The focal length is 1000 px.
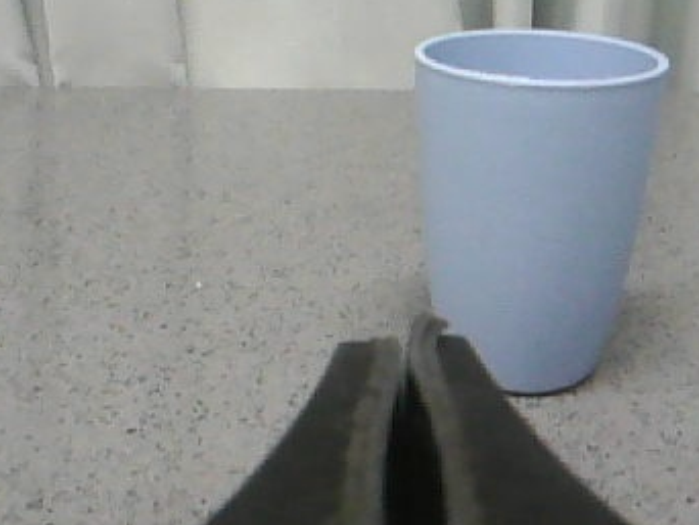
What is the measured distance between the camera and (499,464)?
0.083m

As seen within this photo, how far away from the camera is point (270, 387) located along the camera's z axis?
0.331m

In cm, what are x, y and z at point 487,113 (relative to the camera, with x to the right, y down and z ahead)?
(3.9, -4.2, 28.1)

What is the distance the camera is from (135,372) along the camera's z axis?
0.338 m

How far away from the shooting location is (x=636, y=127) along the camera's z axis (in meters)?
0.288

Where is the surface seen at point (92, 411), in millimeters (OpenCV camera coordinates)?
(-78, 45, 318)

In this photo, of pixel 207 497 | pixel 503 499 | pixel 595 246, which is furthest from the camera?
pixel 595 246

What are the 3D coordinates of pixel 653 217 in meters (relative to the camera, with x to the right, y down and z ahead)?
(0.144, -0.021, 0.471)

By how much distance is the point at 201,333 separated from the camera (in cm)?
36.3

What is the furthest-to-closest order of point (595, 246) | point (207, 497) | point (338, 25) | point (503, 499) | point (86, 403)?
point (338, 25), point (86, 403), point (595, 246), point (207, 497), point (503, 499)

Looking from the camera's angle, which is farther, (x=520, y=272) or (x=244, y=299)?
(x=244, y=299)

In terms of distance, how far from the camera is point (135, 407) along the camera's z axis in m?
0.320

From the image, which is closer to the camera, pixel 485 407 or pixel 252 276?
pixel 485 407

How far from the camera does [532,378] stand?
32.4cm

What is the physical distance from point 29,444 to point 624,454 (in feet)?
0.565

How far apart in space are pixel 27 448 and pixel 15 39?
42.5cm

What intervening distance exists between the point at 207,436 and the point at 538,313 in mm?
106

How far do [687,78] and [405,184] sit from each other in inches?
11.12

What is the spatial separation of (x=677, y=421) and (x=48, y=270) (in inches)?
9.70

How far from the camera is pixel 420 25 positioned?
0.641m

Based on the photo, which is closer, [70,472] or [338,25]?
[70,472]

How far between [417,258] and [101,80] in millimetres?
330

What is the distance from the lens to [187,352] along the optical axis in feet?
1.151
